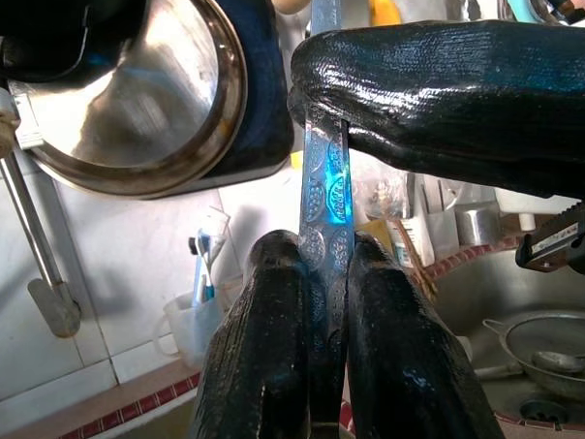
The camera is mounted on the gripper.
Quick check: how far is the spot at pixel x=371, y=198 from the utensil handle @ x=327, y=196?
Roughly 53.6 centimetres.
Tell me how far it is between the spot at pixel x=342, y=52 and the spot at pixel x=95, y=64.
roughly 40.4 centimetres
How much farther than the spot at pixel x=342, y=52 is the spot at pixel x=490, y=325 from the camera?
Approximately 50.6 centimetres.
